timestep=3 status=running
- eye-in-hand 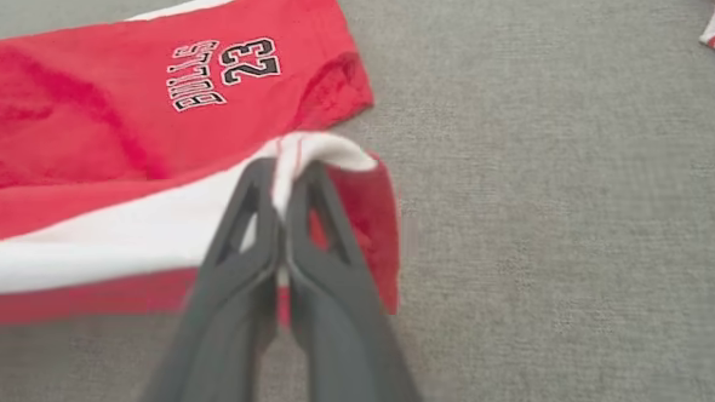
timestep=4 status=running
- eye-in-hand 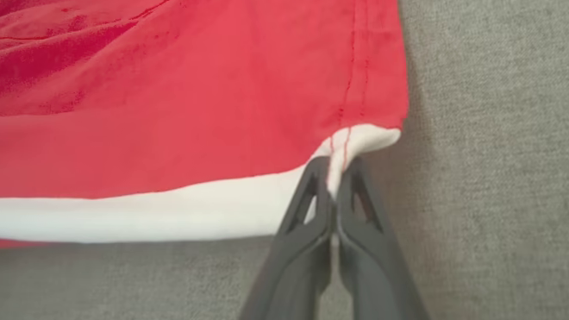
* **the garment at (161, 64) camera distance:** 22.3 cm
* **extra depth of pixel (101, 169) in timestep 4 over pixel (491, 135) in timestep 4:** 6.8 cm
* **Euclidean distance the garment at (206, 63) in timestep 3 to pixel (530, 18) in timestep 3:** 17.9 cm
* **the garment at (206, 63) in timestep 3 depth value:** 31.9 cm
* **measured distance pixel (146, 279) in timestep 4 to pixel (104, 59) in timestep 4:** 12.3 cm
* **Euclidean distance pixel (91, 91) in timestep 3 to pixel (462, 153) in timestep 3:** 19.7 cm
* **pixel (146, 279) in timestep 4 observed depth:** 17.2 cm
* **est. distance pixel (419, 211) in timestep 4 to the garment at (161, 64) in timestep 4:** 15.4 cm
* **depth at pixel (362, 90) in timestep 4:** 14.5 cm
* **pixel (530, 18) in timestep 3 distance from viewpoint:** 32.3 cm
